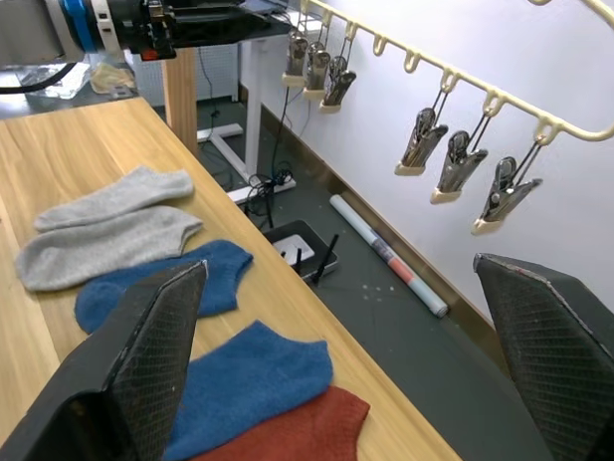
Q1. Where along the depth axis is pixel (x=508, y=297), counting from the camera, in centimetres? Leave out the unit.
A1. 9.0

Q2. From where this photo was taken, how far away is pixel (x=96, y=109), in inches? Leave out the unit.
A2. 25.9

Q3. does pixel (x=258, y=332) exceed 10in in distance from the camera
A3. Yes

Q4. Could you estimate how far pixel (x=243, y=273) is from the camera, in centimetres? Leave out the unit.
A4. 44.1

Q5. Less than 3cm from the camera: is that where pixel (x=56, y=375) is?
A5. No

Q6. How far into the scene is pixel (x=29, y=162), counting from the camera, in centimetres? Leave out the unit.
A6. 53.0

